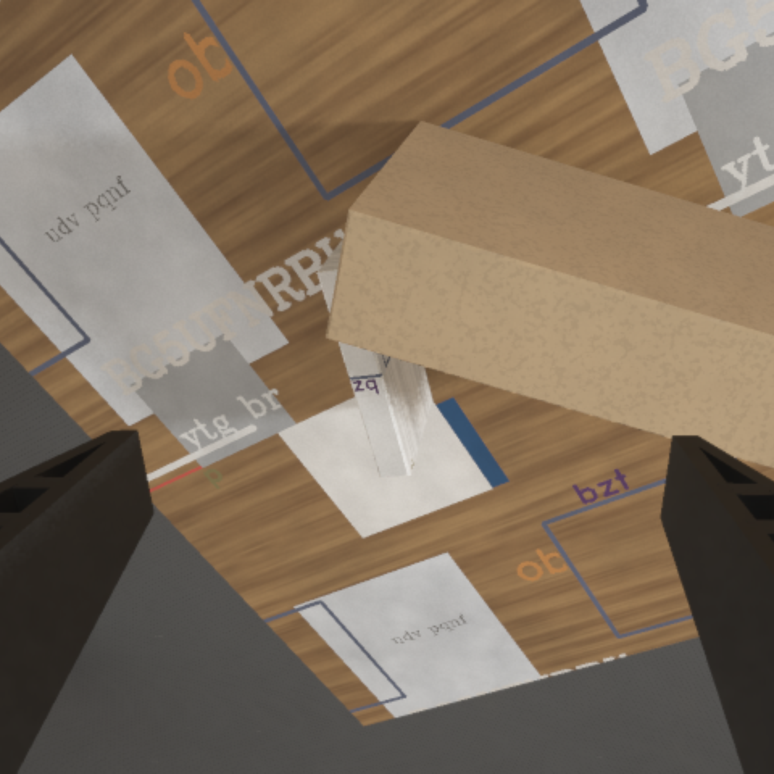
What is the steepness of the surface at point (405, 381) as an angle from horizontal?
90 degrees

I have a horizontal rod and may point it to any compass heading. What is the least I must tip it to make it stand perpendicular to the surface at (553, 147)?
90 degrees

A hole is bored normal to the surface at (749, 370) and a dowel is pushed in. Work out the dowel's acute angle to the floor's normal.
0 degrees

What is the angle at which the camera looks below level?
56 degrees

